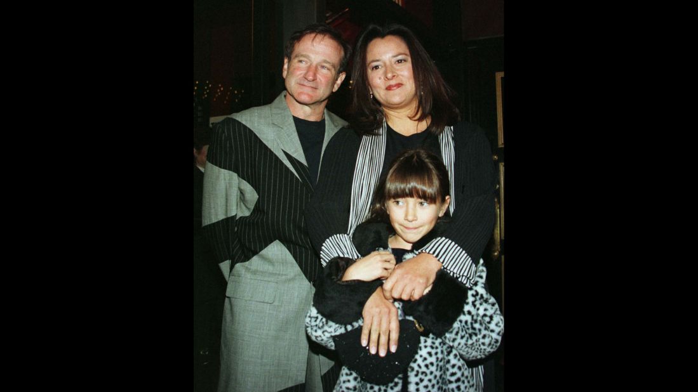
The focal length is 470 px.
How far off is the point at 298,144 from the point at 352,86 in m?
0.24

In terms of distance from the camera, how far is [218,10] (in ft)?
4.93

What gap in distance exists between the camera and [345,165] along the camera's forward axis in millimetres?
1247

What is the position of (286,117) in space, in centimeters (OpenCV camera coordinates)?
(-19, -23, 141)

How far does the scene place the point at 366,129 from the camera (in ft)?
4.13

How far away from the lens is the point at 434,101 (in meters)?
1.23

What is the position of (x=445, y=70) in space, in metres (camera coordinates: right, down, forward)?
(0.28, -0.36, 1.36)

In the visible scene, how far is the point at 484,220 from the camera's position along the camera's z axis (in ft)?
3.76

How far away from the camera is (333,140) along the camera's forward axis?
1.30 m

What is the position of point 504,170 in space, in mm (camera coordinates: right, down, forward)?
(429, -69, 1299)

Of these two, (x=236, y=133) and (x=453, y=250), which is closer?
(x=453, y=250)

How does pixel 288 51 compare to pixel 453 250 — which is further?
pixel 288 51

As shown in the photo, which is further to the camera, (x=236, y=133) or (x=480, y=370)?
(x=236, y=133)

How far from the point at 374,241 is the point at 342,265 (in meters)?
0.10

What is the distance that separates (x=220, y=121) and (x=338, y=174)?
0.45m

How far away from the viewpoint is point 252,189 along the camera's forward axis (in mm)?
1379

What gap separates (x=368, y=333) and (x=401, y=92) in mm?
606

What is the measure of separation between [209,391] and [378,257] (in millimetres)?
755

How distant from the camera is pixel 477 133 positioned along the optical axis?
1224mm

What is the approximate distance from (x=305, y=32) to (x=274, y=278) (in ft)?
2.35

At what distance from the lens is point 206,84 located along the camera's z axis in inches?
57.2
